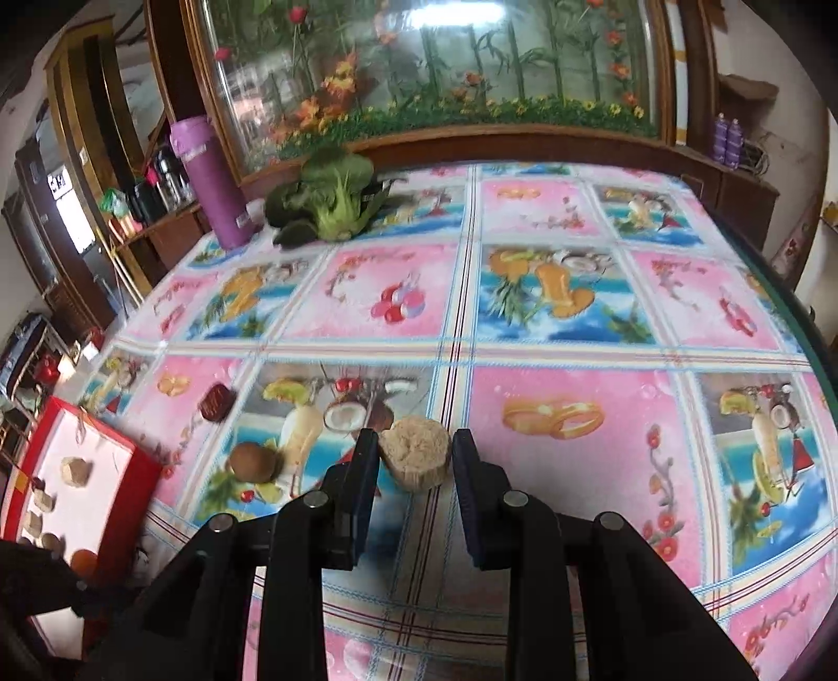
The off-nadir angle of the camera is 46 degrees.
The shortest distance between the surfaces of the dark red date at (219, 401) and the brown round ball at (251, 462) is 4.8 cm.
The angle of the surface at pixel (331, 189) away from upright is 25 degrees.
